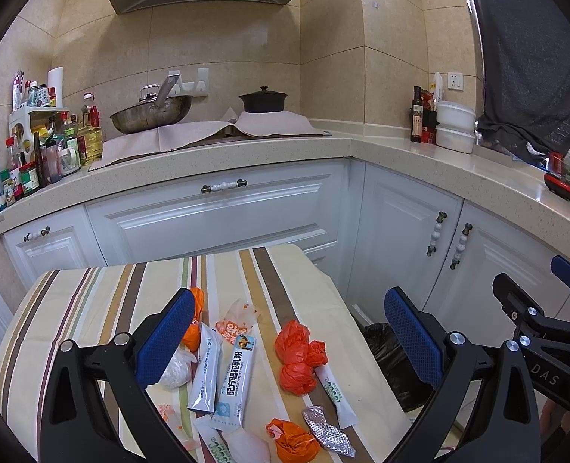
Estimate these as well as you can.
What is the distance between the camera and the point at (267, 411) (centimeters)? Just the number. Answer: 21.0
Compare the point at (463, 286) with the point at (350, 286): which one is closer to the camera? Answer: point at (463, 286)
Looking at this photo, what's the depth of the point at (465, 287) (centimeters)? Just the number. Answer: 42.1
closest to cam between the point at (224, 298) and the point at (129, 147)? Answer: point at (224, 298)
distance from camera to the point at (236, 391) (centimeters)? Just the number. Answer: 21.2
